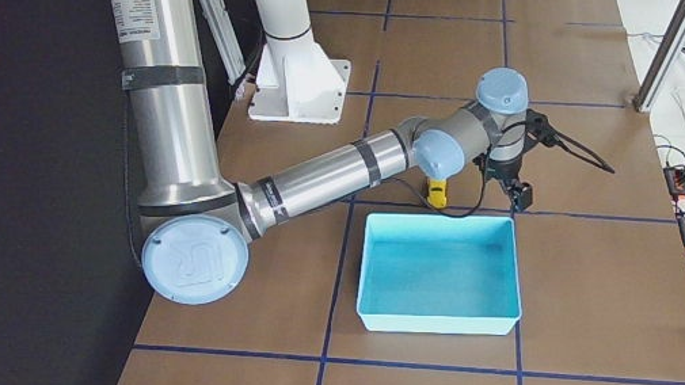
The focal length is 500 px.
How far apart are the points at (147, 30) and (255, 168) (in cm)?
77.9
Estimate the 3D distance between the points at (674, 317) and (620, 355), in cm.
15.9
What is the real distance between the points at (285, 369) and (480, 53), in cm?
111.2
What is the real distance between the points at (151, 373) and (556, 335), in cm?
83.2
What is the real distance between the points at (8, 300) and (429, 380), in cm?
73.5
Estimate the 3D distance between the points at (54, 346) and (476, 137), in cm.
86.9
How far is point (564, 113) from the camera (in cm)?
144.1
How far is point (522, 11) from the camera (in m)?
1.726
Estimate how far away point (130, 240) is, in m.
1.166
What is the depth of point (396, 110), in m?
1.446
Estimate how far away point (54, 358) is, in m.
0.941
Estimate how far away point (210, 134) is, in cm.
61.9
